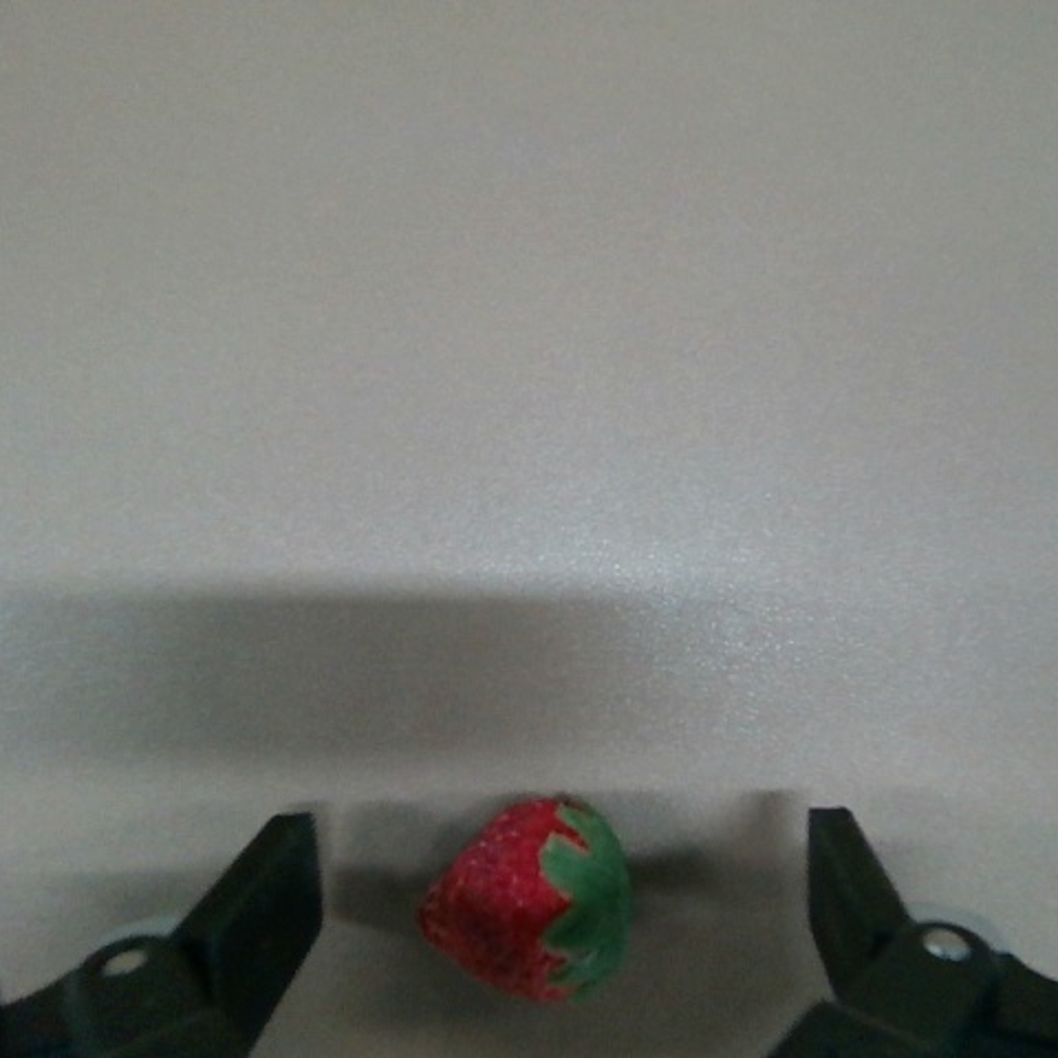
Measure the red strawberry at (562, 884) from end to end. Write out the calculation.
Actual size ≈ 3.2 cm
Edge pixels: (479, 977), (610, 831)
Apparent size = sqrt((610 - 479)^2 + (977 - 831)^2) = 196 px
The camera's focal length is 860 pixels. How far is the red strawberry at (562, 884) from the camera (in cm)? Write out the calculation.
Distance from the camera = focal length * actual size / apparent size = 860 * 3.2 / 196 = 14.0 cm
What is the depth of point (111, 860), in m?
0.153
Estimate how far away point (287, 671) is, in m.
0.162
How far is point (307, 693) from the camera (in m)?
0.162
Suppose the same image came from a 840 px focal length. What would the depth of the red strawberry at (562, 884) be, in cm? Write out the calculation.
Distance from the camera = focal length * actual size / apparent size = 840 * 3.2 / 196 = 13.7 cm
